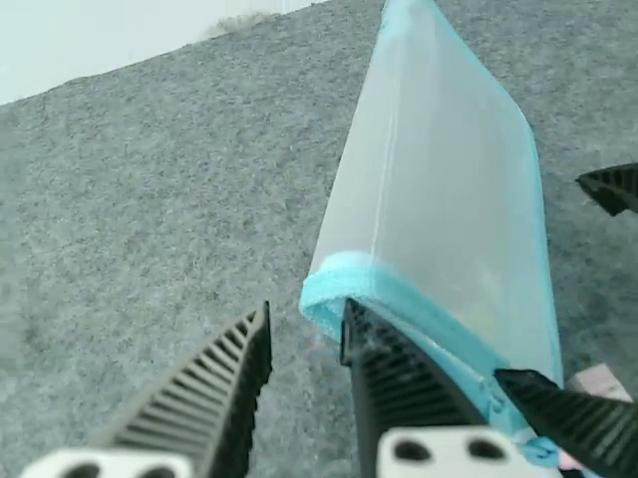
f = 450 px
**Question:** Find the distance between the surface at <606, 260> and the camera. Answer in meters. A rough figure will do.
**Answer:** 0.24

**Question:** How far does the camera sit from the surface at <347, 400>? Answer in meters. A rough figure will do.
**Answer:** 0.22

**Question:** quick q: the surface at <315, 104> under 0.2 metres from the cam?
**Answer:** No.

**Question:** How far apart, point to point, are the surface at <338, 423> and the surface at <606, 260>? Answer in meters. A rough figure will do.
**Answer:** 0.16

